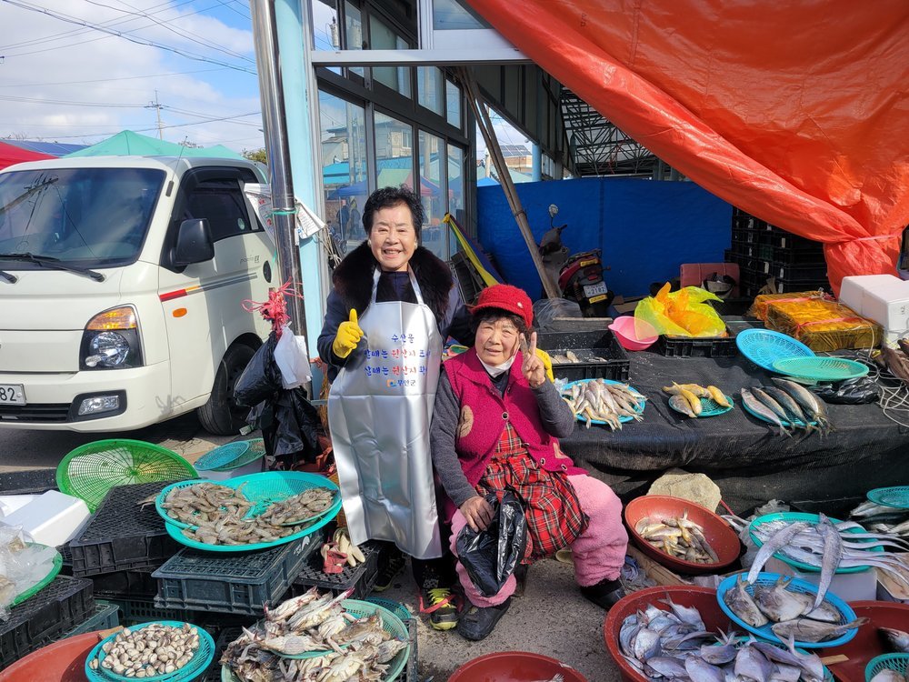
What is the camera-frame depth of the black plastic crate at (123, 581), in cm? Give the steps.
Edge pixels: (93, 589), (156, 582)
Physical size across the line of sight: about 30.8 cm
Size in pixels = sqrt((156 - 93)^2 + (589 - 582)^2) = 63 px
Focal length: about 590 px
Depth = focal length * physical size / size in pixels = 590 * 30.8 / 63 = 288.4 cm
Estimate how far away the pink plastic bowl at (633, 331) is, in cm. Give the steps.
Edge pixels: (608, 328), (655, 328)
Physical size across the line of sight: about 37.9 cm
Size in pixels = 655 - 608 = 47 px
Depth = focal length * physical size / size in pixels = 590 * 37.9 / 47 = 475.8 cm
